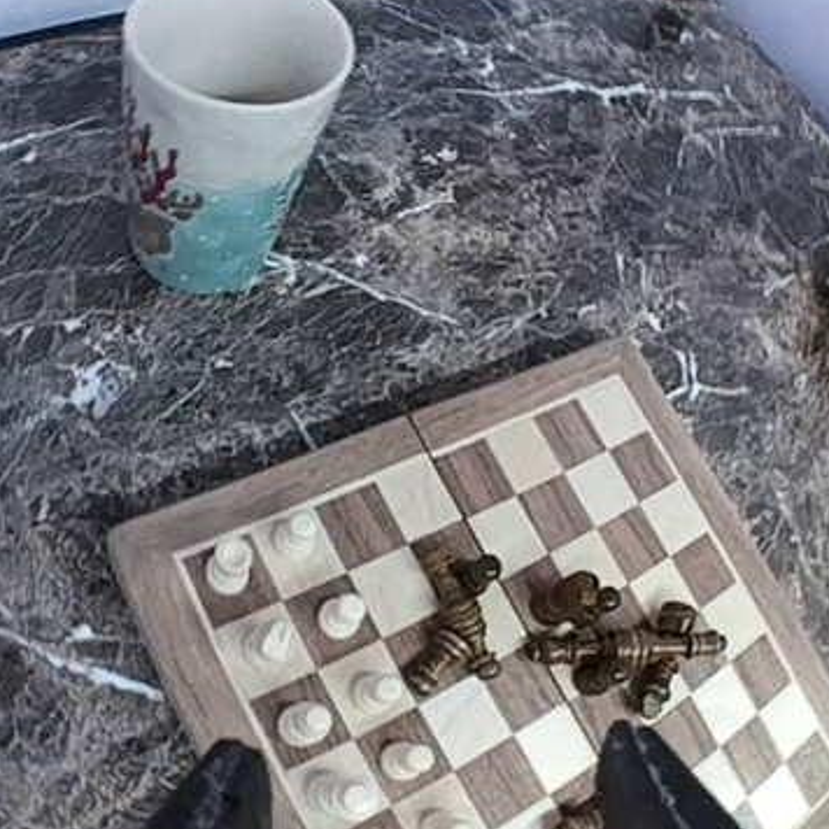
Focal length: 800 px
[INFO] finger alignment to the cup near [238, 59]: Left 9 cm, then up 7 cm
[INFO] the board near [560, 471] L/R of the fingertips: Right
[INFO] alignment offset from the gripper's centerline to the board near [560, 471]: Right 6 cm, then down 12 cm
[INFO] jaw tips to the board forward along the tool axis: 25 cm
